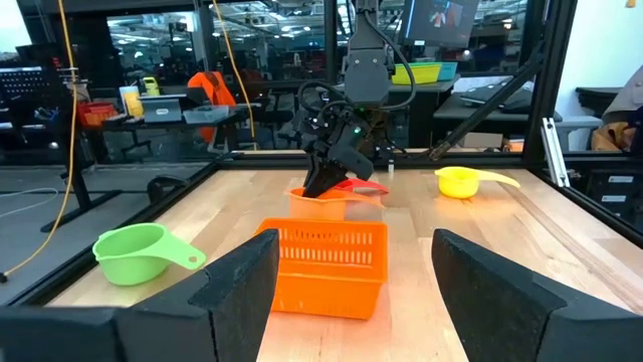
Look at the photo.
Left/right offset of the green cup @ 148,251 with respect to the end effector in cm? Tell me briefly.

Close to 21.3 centimetres to the left.

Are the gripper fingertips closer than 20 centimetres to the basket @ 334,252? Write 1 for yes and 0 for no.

0

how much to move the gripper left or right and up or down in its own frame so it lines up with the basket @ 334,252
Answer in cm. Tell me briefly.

Go 0.1 centimetres to the right and 16.3 centimetres down.

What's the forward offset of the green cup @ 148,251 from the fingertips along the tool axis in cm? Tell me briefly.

22.4 centimetres.

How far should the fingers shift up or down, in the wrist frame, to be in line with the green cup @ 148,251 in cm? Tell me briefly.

The green cup @ 148,251 is 14.4 centimetres down.

